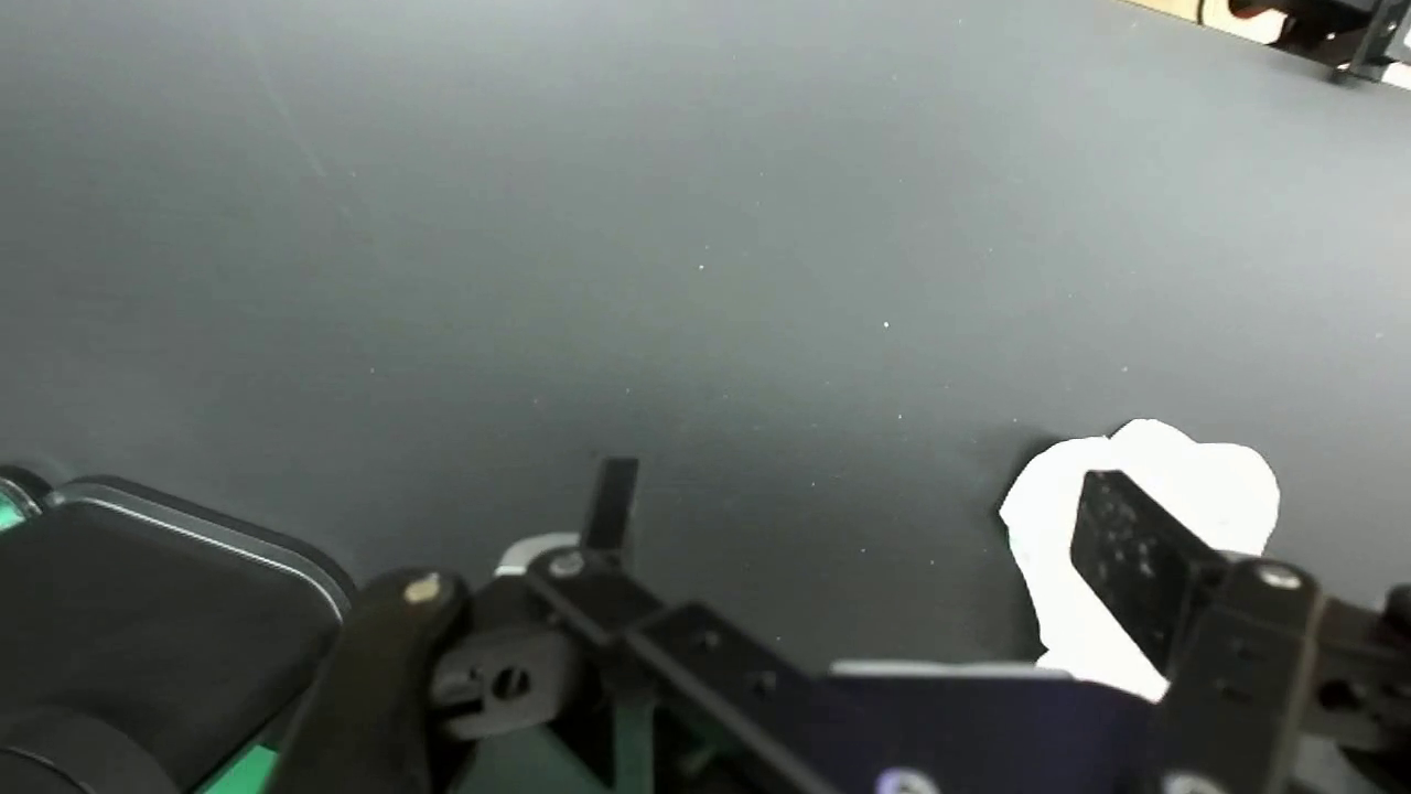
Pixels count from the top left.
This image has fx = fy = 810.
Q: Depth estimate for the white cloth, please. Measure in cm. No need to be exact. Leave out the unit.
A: 49
